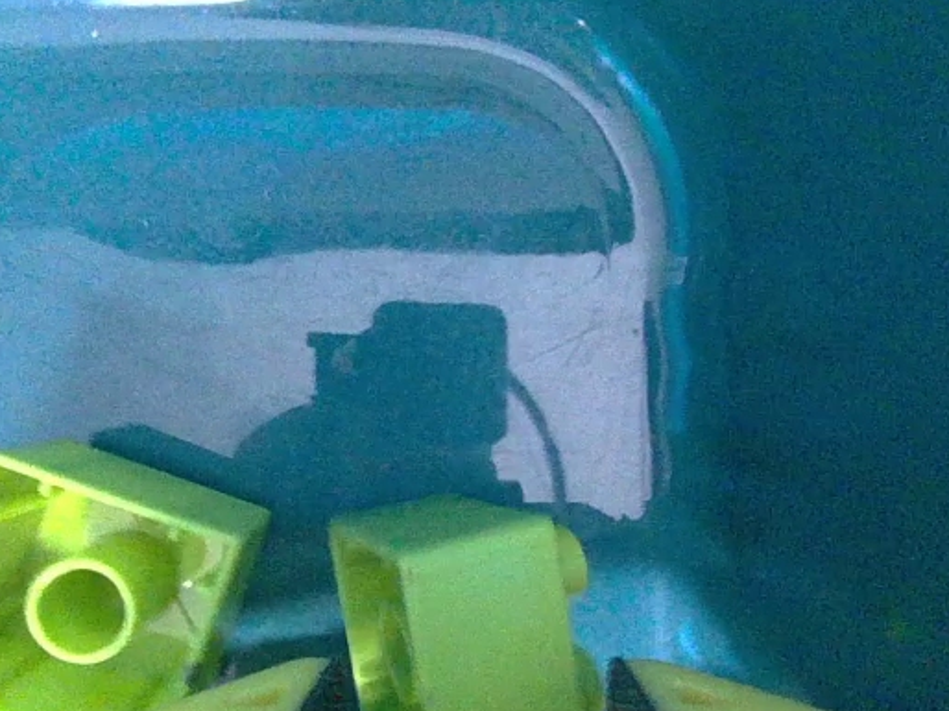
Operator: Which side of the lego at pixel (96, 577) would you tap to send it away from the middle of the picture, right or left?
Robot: Right.
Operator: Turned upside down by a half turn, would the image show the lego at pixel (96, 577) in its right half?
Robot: Yes.
